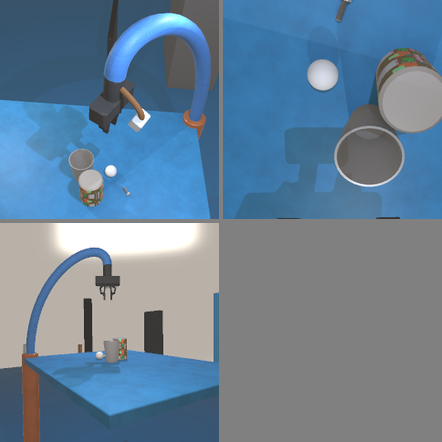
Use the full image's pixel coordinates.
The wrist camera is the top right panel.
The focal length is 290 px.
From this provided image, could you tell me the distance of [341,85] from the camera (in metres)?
0.410

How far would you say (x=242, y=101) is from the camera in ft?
1.430

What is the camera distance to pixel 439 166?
44.1cm

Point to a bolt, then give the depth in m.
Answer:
[342,5], 0.363 m

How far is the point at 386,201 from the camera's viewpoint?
476mm

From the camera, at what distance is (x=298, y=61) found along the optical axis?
0.405 meters

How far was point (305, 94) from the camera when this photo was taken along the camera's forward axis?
1.383 feet

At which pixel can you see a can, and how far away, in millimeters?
(410, 91), 289 millimeters

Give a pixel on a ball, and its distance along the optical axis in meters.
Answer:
(322,74), 0.367 meters

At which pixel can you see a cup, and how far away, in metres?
(369,148), 0.410 metres

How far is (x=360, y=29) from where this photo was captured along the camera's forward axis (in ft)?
1.246

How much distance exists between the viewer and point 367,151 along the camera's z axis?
1.330 feet
